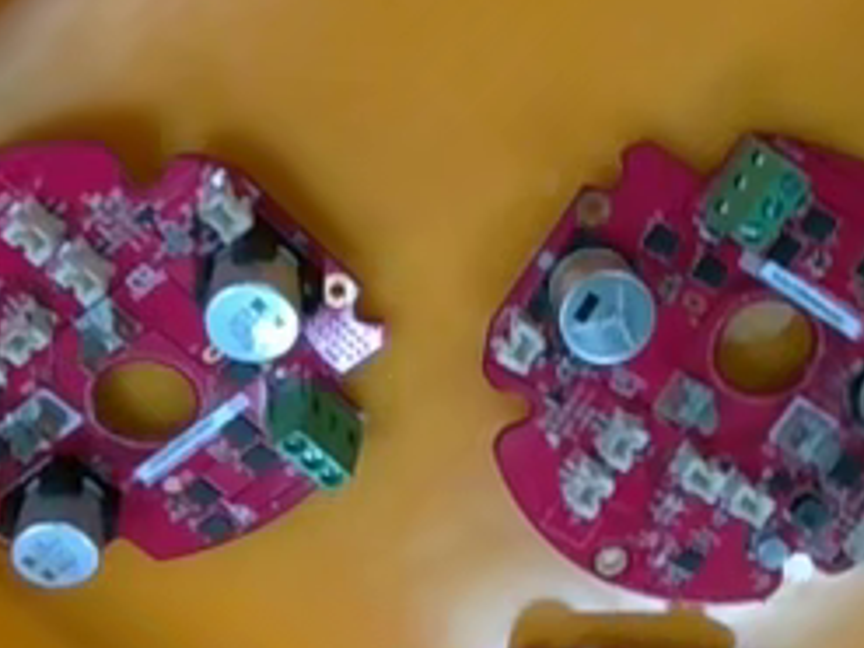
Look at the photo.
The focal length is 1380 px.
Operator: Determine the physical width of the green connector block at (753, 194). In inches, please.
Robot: 0.5 in.
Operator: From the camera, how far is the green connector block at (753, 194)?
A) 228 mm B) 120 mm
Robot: A
